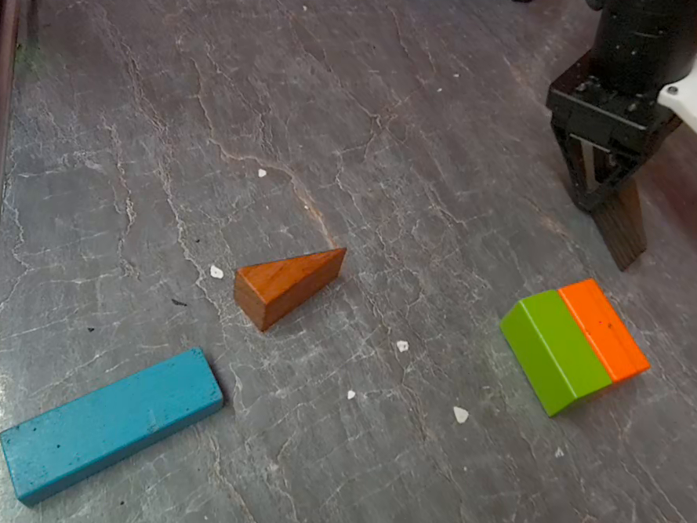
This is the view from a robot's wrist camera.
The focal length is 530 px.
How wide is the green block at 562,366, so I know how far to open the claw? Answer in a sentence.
It measures about 4.0 cm.
